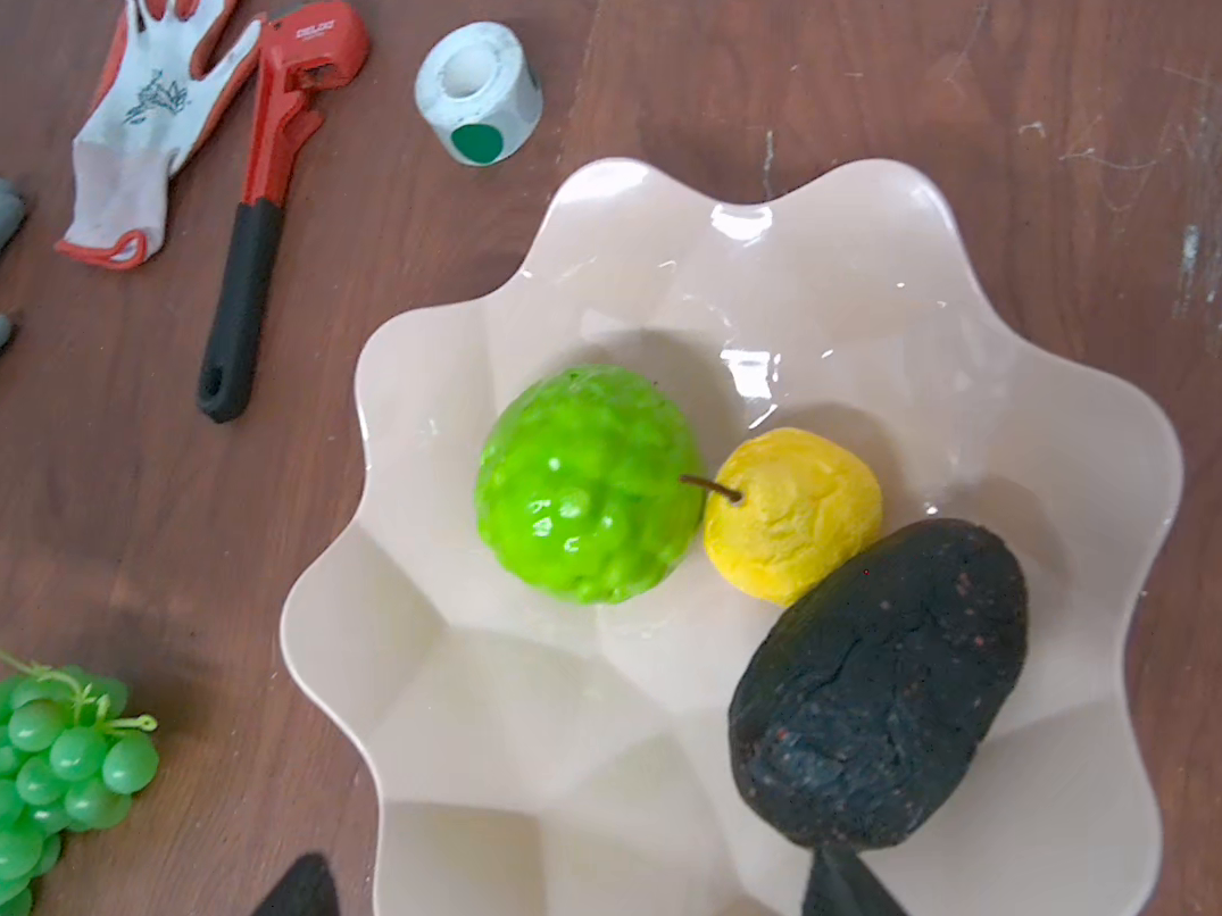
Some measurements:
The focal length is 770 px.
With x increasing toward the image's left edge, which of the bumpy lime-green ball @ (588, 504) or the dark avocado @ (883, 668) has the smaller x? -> the dark avocado
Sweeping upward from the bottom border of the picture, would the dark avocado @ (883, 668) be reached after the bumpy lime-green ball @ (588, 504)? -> no
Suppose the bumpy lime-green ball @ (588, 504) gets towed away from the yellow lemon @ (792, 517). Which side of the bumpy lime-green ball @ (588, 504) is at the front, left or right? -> left
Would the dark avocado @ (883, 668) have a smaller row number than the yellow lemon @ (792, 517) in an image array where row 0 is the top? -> no
